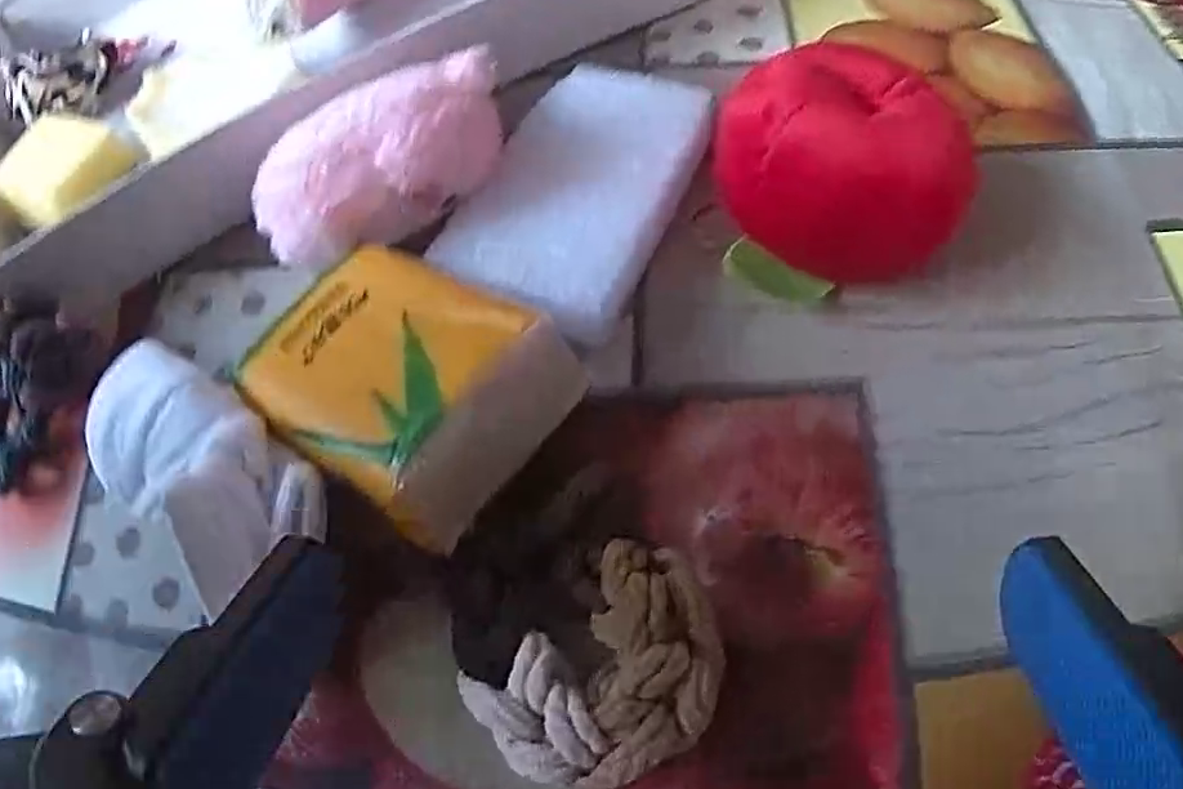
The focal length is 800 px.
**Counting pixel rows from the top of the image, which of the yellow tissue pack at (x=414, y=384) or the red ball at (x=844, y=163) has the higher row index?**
the yellow tissue pack

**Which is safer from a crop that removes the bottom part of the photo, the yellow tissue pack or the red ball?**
the red ball

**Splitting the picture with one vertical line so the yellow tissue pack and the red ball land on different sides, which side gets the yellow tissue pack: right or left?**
left

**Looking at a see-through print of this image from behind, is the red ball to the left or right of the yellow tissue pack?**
left

